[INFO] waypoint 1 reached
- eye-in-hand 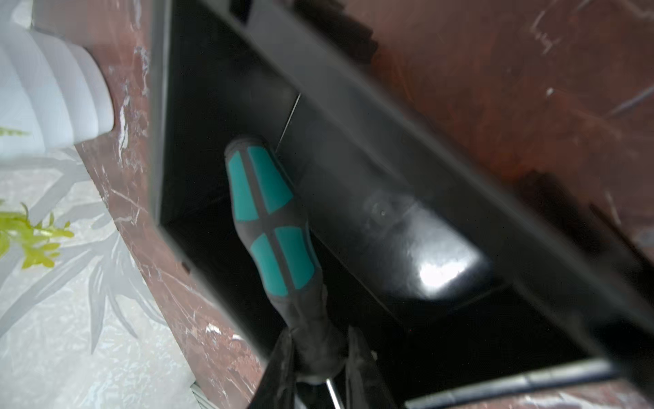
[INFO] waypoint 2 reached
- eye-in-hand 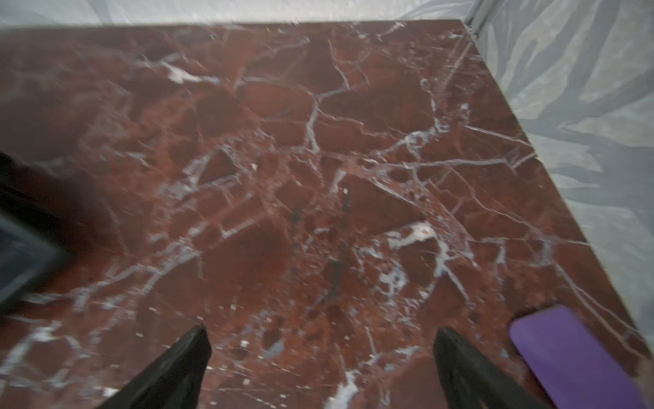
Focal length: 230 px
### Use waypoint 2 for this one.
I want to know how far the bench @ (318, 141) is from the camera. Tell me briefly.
Close to 27.1cm.

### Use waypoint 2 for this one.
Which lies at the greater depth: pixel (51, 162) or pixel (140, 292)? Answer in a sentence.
I think pixel (51, 162).

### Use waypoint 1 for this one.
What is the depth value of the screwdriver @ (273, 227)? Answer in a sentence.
The screwdriver @ (273, 227) sits about 8.0cm away.

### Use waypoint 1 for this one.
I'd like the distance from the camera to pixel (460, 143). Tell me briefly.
Around 10.5cm.

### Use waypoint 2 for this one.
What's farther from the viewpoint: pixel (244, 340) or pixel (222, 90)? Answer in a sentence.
Pixel (222, 90) lies farther out.

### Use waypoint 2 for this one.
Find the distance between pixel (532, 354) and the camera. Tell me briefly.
Looks like 19.0cm.

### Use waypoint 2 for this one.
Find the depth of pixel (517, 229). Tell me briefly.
About 24.2cm.

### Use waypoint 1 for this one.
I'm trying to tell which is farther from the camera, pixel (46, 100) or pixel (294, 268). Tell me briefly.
Looks like pixel (46, 100).

